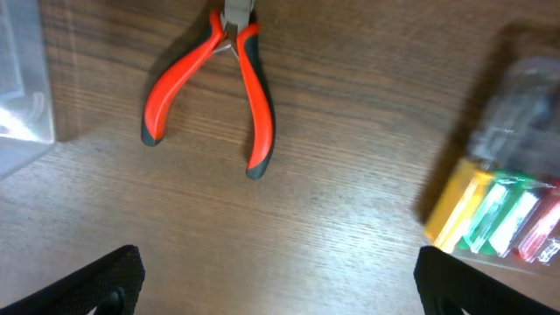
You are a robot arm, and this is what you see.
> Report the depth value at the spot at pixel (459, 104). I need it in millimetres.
153
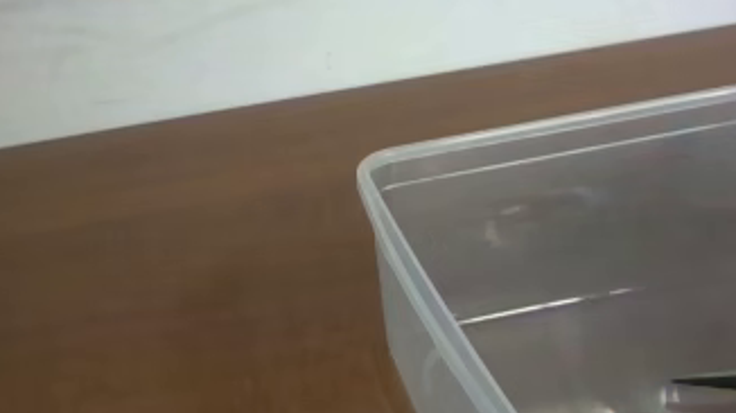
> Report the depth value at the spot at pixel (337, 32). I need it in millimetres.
619
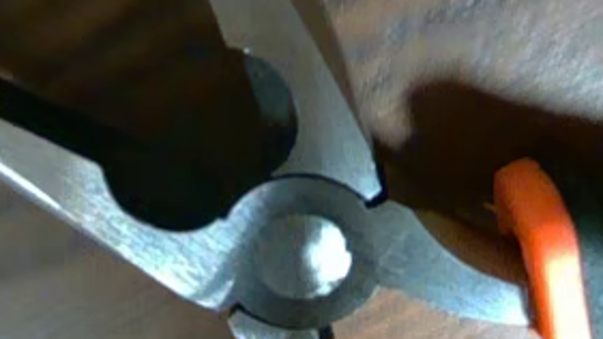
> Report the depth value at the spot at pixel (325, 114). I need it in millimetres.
67
